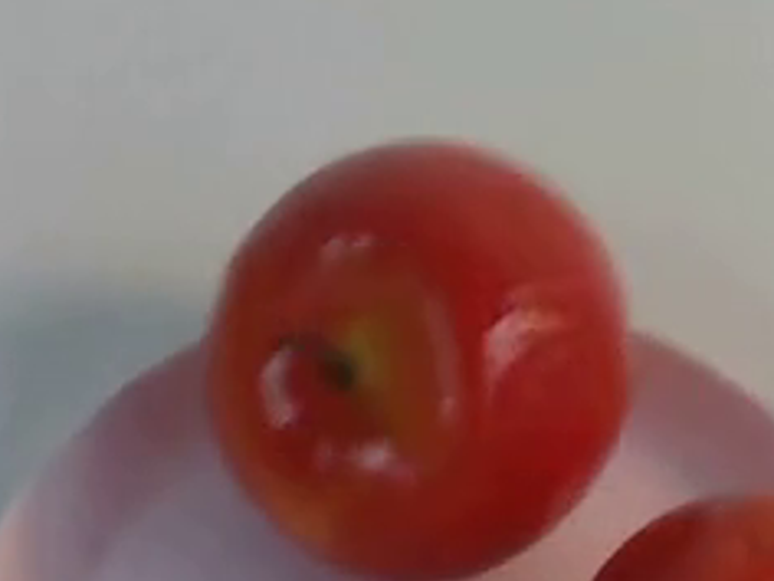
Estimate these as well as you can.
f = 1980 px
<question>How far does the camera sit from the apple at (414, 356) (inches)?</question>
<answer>12.8 in or so.</answer>
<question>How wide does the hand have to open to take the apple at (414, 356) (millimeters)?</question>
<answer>It's about 74 mm across.</answer>
